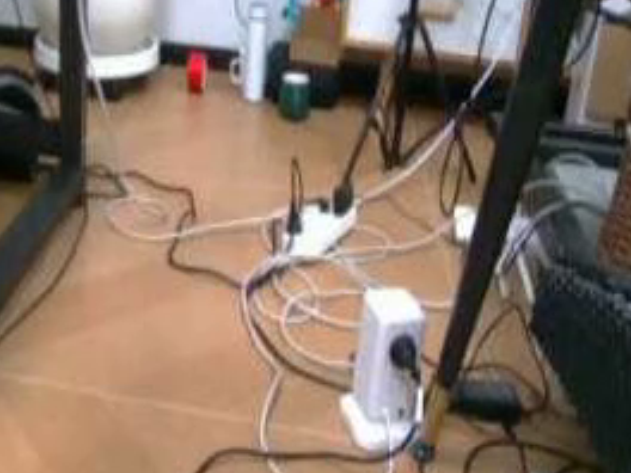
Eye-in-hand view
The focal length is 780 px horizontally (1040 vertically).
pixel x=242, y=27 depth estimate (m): 2.6
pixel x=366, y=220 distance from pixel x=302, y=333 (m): 0.5
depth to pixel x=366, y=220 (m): 1.8
